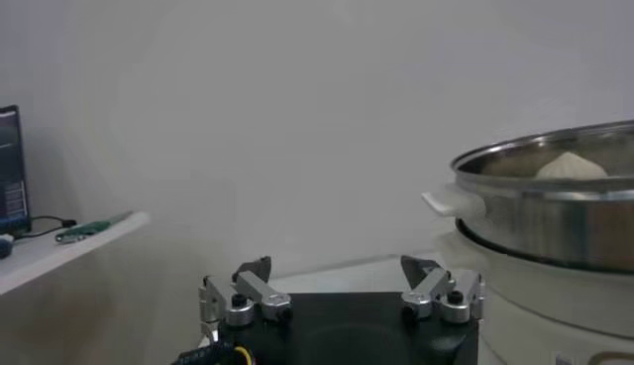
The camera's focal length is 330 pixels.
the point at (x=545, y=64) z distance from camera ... 59.8 cm.
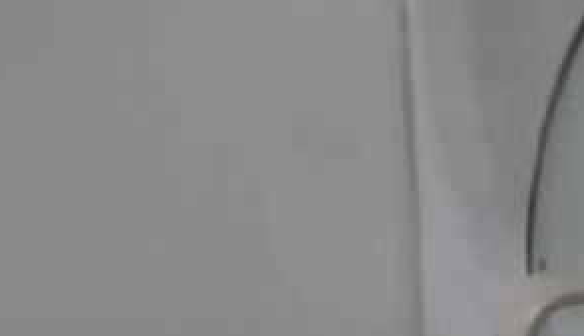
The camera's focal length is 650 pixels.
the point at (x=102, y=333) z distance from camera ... 61.8 cm.
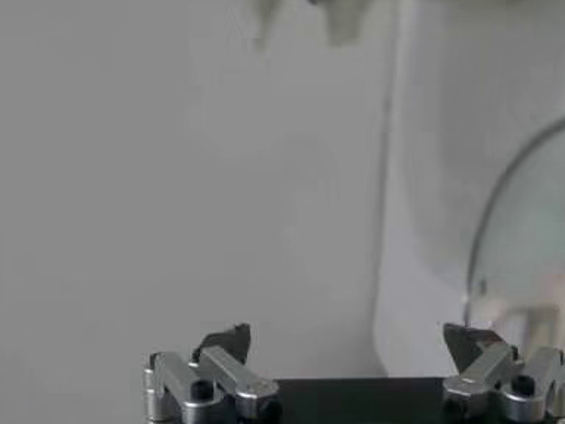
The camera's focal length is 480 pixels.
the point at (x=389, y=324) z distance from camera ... 62.5 cm.
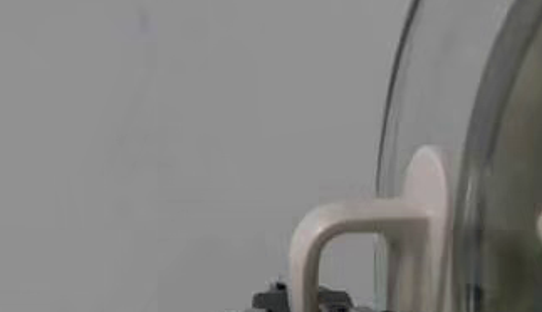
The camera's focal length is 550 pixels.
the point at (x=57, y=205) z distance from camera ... 50.9 cm.
